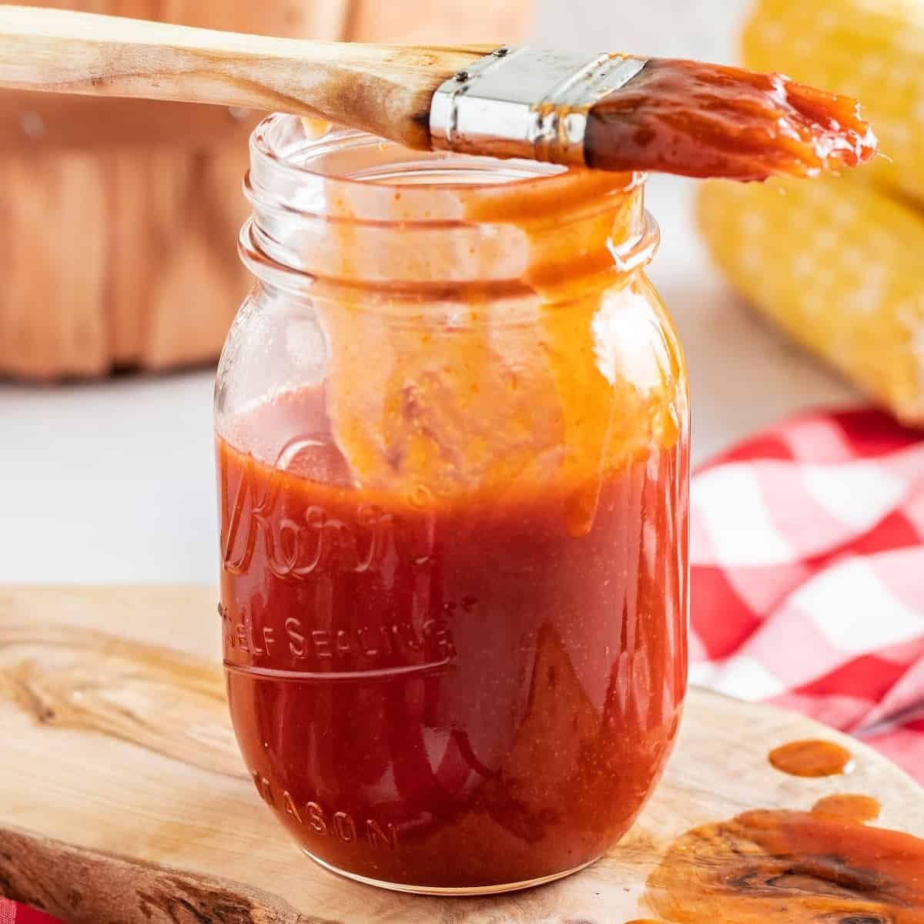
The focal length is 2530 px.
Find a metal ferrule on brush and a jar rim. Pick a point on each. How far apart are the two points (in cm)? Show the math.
Metal ferrule on brush: pixel (526, 103), depth ≈ 38.9 cm
Jar rim: pixel (424, 211), depth ≈ 40.8 cm
Difference in the image plane ≈ 2.2 cm
Depth difference = 40.8 - 38.9 = 1.9 cm
Straight-line distance = √(difference in the image plane² + depth difference²) = √(2.2² + 1.9²) = 2.9 cm
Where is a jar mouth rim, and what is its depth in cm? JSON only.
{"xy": [400, 171], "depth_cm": 45.3}
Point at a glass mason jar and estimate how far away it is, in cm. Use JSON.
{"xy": [448, 509], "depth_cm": 41.7}
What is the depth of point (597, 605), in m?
0.431
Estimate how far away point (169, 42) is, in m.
0.417
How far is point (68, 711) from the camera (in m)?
0.517
